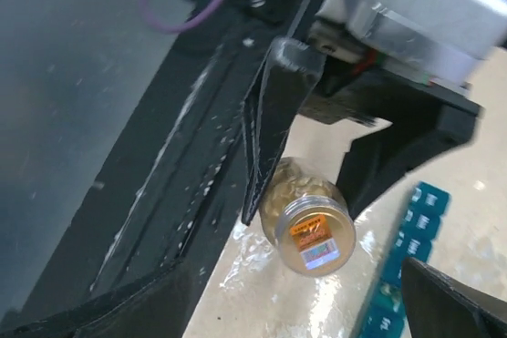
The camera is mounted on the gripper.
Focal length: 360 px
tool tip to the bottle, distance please About 2.9 cm from the bottle.
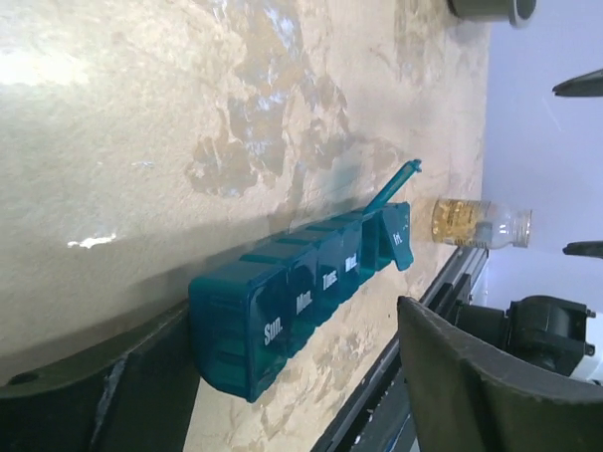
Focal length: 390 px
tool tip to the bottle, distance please About 30.4 cm from the bottle.
